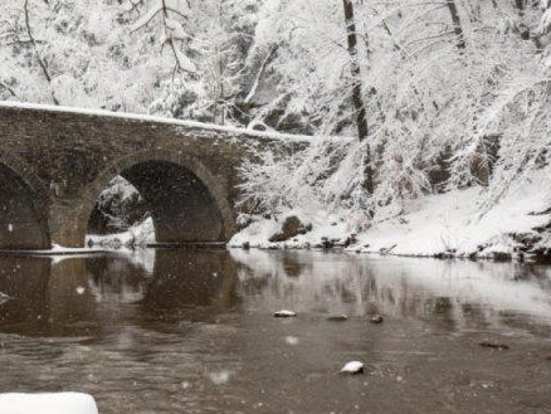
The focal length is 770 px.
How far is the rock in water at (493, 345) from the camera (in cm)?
646.3
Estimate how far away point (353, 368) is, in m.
5.727
